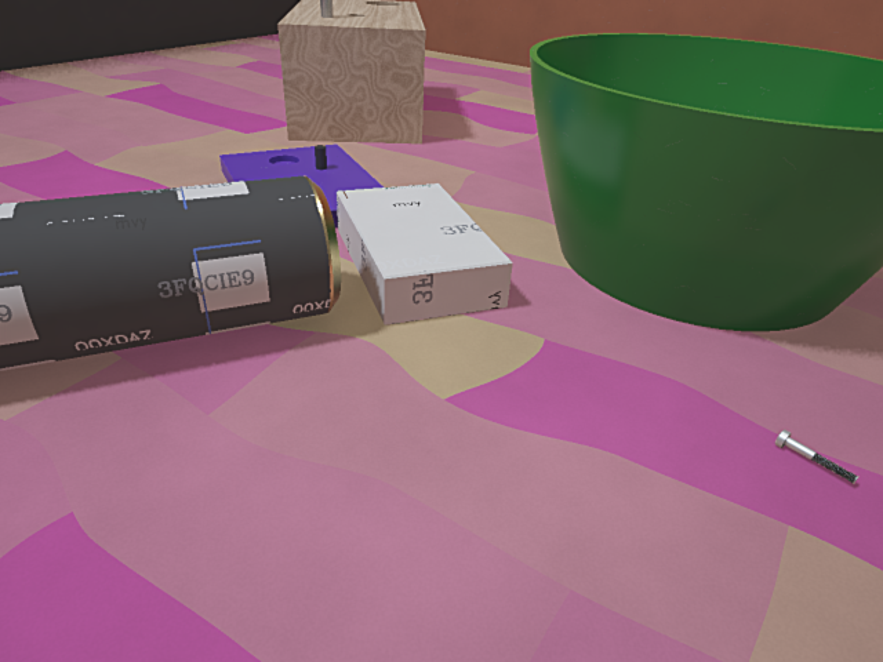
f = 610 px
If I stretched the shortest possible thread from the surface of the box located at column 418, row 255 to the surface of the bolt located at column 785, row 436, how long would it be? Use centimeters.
11.0 centimeters
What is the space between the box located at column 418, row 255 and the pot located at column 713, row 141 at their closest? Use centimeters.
3.5 centimeters
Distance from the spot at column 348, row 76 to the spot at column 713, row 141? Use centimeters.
28.5 centimeters
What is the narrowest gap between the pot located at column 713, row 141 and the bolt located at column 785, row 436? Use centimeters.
6.0 centimeters
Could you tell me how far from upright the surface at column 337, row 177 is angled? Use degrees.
90°
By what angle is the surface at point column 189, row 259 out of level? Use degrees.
61°
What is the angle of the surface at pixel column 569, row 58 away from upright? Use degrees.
11°
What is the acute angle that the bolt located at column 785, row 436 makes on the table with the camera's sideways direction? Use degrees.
50°
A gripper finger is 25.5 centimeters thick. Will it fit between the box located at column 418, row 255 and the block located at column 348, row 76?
no
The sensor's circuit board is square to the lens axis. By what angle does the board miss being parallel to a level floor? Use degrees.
56°
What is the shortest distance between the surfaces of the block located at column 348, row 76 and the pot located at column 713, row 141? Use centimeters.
12.5 centimeters
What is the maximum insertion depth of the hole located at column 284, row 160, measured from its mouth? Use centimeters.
0.4 centimeters
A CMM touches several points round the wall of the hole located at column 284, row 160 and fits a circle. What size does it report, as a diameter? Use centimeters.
1.8 centimeters
